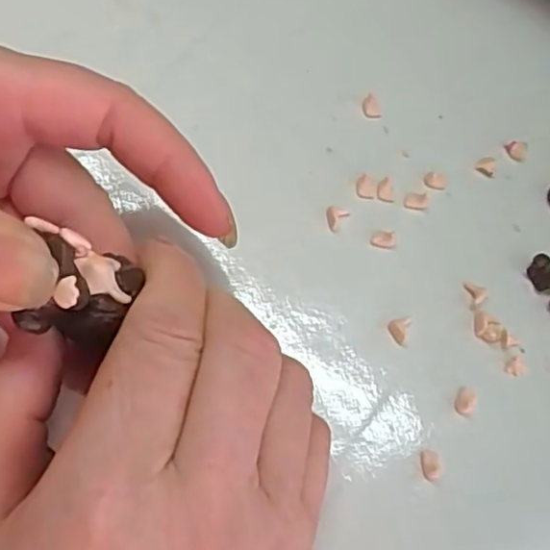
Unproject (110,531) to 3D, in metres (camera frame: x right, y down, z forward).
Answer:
(-0.033, 0.052, 0.132)

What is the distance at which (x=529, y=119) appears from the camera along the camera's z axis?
0.236m

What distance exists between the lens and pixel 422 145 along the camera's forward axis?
9.04 inches

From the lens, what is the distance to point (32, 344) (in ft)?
0.519

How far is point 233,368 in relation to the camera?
5.90 inches

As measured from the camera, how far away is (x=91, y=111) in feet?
0.554

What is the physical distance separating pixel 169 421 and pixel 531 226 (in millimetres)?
144

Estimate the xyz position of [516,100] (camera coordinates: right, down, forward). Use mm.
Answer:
(88, -64, 238)

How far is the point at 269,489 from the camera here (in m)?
0.153

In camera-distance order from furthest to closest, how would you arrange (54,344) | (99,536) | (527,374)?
(527,374) > (54,344) > (99,536)

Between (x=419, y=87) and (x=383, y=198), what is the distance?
4.8 centimetres

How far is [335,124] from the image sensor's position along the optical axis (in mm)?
231

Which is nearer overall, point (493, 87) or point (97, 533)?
point (97, 533)

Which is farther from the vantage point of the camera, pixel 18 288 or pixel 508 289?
pixel 508 289

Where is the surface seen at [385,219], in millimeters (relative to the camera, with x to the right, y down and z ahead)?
(37, -19, 219)

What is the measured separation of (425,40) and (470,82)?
23mm

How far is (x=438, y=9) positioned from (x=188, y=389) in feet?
0.598

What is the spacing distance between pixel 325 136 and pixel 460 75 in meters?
0.057

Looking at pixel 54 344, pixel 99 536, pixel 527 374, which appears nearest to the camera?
pixel 99 536

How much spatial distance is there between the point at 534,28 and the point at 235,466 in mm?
203

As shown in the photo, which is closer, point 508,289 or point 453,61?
point 508,289

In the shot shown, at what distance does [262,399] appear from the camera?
0.151 metres

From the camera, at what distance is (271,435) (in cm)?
15.6
